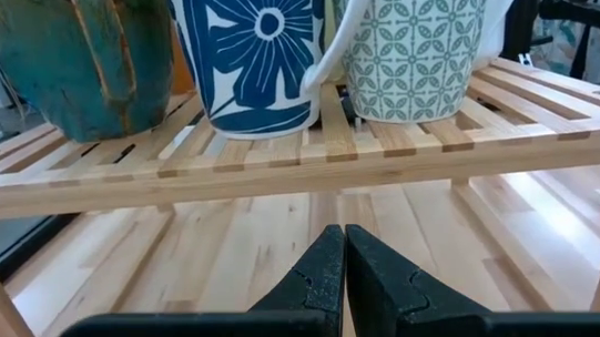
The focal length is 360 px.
Operator: What distance separates the blue-flowered mug at (256, 47) from the camera?
Robot: 17.5 cm
Operator: quick q: the surface at (424, 173) farther from cam than the surface at (568, 91)?
Robot: No
Operator: Can you measure the surface at (373, 248) to the blue-flowered mug at (256, 47)?
Robot: 12.4 cm
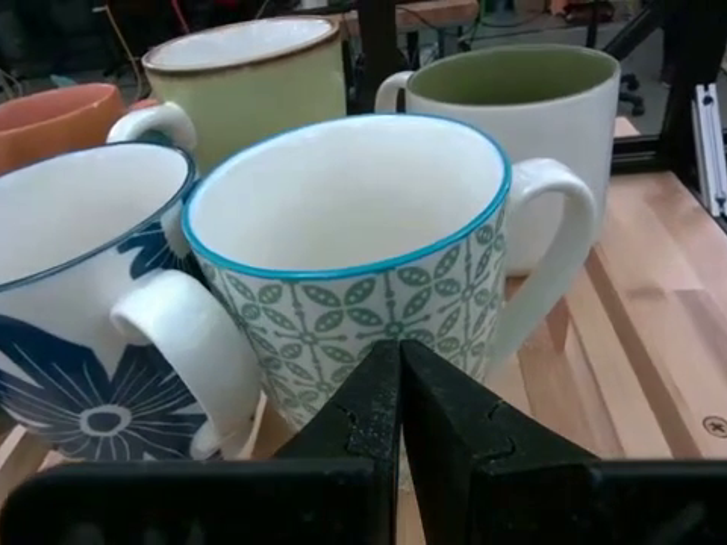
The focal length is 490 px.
Operator: What distance separates the surface at (28, 214) from the camera?
Robot: 15.1 cm
Operator: quick q: the surface at (347, 149) farther from cam than the surface at (639, 161)?
Robot: No
Operator: Can you measure the surface at (67, 97) to the surface at (639, 161)?
Robot: 65.1 cm
